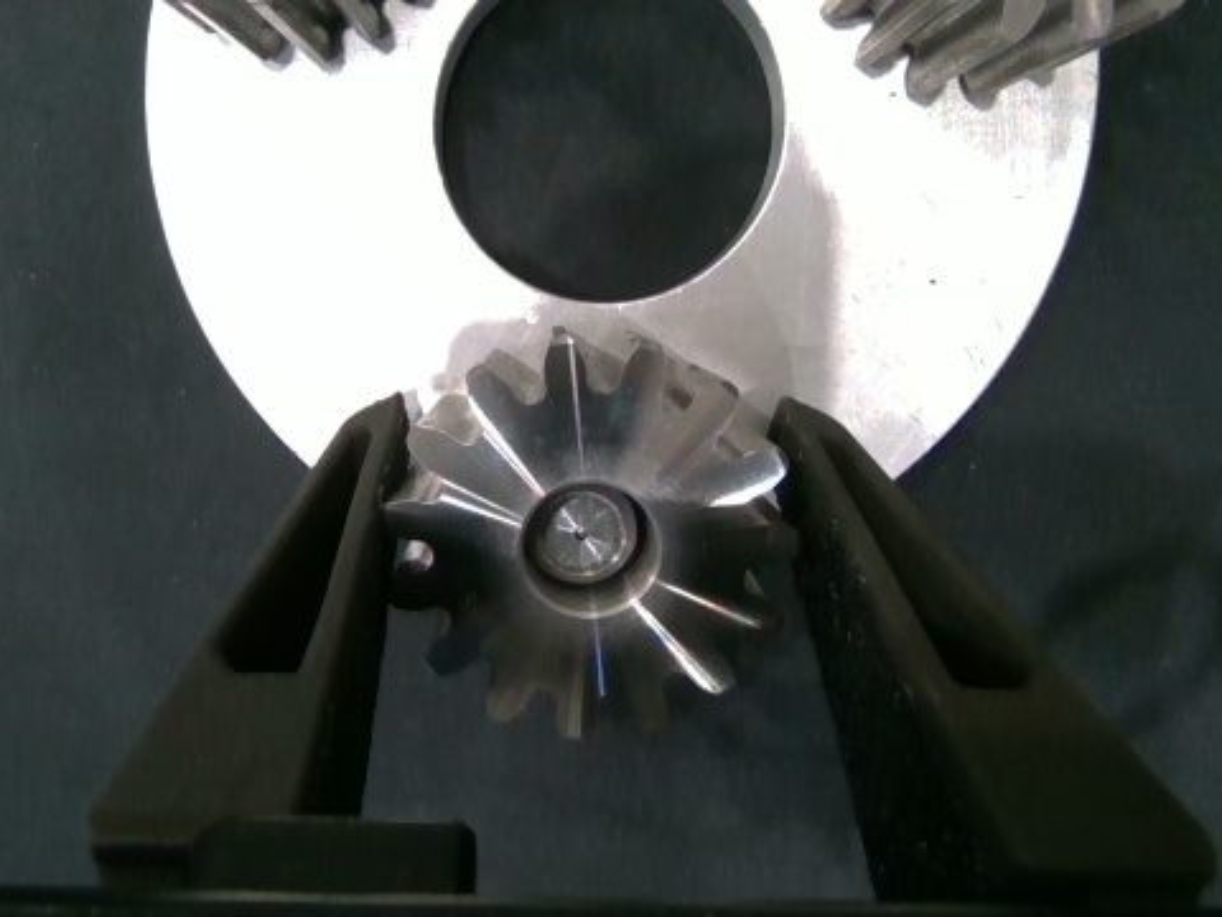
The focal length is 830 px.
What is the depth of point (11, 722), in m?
0.14
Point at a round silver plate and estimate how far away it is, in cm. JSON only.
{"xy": [861, 304], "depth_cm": 11.9}
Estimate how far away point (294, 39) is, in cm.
11.0
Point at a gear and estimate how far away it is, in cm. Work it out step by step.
Pixel: (584, 518)
Edge pixels: (405, 550), (777, 512)
Apparent span = √((777 − 405)² + (550 − 512)²) = 374 px
Real span ≈ 4.7 cm
Distance from the camera = focal length × real span / apparent span = 830 × 4.7 / 374 = 10.4 cm
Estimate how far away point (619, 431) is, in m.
0.10
